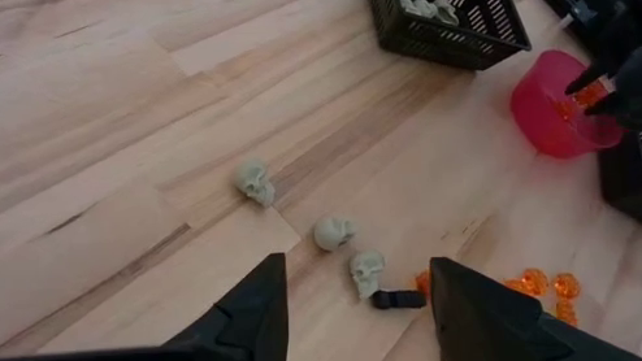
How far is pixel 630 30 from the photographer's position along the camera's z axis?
299mm

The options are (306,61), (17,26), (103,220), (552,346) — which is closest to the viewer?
(552,346)

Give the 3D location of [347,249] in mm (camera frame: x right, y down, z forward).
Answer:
(19, 48, 290)

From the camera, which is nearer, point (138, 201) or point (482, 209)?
point (138, 201)

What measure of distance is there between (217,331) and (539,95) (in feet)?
1.41

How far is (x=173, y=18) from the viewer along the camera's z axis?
12.65 inches

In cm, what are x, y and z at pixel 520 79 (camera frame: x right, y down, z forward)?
(22.7, -11.4, 47.3)

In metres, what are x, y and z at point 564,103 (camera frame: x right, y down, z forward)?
(0.279, -0.088, 0.470)

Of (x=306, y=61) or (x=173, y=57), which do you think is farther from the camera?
(x=306, y=61)

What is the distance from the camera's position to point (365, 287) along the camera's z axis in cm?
26.9

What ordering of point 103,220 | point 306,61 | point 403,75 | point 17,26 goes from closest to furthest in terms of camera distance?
point 103,220 → point 17,26 → point 306,61 → point 403,75

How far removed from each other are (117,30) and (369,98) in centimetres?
19.5

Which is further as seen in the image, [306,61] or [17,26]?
[306,61]

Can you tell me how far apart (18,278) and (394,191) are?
24.2cm

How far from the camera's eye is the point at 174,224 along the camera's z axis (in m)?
0.25

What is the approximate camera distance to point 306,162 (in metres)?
0.31

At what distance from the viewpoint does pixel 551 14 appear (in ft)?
1.91

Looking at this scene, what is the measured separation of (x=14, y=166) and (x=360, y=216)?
0.21m

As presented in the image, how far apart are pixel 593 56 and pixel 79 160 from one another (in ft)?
2.08

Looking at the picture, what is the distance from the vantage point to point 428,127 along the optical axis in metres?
0.38

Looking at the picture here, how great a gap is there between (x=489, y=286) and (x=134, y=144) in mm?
240

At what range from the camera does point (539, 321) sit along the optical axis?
0.07 m

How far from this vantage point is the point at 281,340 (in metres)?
0.09
